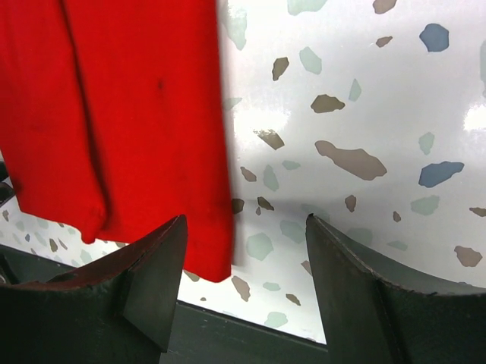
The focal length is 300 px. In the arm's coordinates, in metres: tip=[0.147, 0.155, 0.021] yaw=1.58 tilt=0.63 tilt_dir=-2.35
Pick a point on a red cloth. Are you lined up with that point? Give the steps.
Red cloth: at (114, 149)
Where the gripper would land if it went straight down: (259, 208)
Gap right in the image ≈ -0.099 m
Gap up in the image ≈ 0.021 m
Image right, in the arm's axes = (cos(yaw), sin(yaw)) = (cos(1.58), sin(1.58)) = (-0.009, 1.000)
Image up, in the arm's axes = (-sin(yaw), cos(yaw)) = (-1.000, -0.009)
Move = gap right × image right + gap up × image up = -0.099 × (-0.009, 1.000) + 0.021 × (-1.000, -0.009) = (-0.020, -0.099) m
Goal = tip + move = (0.147, 0.155) + (-0.020, -0.099) = (0.127, 0.056) m
Distance to move = √((-0.020)² + (-0.099)²) = 0.101 m
Lined up (within 0.02 m)? 0.101 ≥ 0.02, so no
